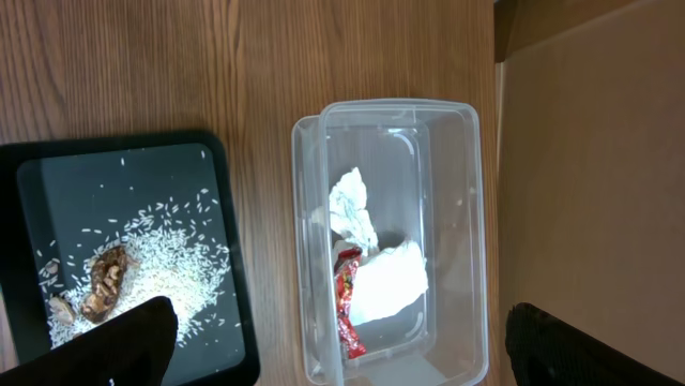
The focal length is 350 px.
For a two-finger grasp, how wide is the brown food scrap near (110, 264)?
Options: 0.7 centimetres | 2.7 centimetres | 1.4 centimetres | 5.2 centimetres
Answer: 2.7 centimetres
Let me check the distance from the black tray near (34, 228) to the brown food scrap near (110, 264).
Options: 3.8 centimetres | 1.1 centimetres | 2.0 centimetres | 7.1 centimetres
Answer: 7.1 centimetres
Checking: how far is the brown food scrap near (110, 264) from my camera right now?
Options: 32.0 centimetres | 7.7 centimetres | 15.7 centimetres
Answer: 32.0 centimetres
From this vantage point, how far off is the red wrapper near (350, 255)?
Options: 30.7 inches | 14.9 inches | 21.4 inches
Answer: 14.9 inches
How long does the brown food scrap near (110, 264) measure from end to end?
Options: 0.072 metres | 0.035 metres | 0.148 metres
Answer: 0.072 metres
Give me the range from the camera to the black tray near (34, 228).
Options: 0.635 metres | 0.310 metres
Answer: 0.310 metres
